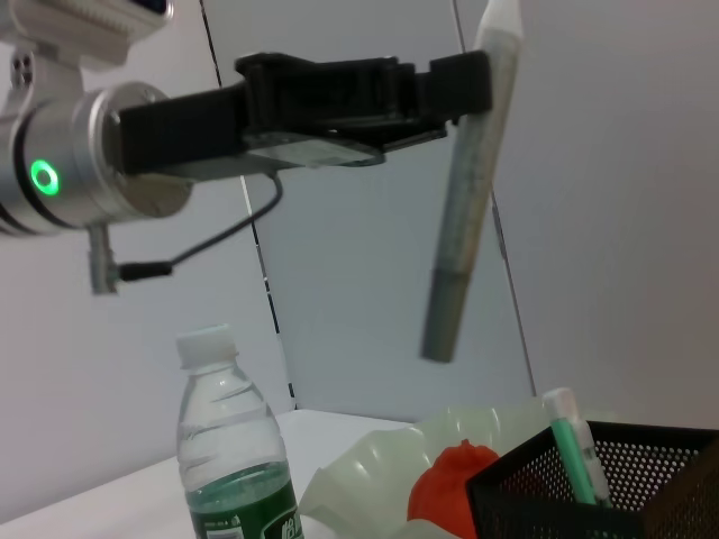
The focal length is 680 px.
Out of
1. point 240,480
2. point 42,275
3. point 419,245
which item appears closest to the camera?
point 240,480

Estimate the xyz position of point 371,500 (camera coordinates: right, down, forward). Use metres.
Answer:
(0.003, 0.163, 0.486)

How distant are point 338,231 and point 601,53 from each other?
366 mm

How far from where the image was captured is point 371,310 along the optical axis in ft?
2.512

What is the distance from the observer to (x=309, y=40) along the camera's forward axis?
29.41 inches

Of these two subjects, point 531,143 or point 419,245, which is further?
point 419,245

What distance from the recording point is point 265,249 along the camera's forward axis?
91.3cm

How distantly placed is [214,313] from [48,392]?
0.210m

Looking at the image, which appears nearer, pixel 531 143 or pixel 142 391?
pixel 531 143

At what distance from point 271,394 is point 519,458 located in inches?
26.59

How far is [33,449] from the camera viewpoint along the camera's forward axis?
75.6 cm

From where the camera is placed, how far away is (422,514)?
390 millimetres

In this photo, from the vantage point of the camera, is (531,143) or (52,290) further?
(52,290)

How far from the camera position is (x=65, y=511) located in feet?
2.330

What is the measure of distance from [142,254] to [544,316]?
49.7cm

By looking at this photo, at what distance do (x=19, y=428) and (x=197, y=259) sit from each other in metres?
0.276

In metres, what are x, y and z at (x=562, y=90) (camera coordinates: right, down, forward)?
(0.150, -0.140, 0.528)

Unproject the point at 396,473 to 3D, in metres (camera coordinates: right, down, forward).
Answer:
(0.022, 0.151, 0.511)

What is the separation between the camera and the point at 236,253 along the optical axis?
2.968 feet

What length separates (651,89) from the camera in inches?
18.83

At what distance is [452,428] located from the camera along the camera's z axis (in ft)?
1.788

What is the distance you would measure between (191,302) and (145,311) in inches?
2.30

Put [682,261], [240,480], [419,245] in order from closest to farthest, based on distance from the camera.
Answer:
[240,480] → [682,261] → [419,245]
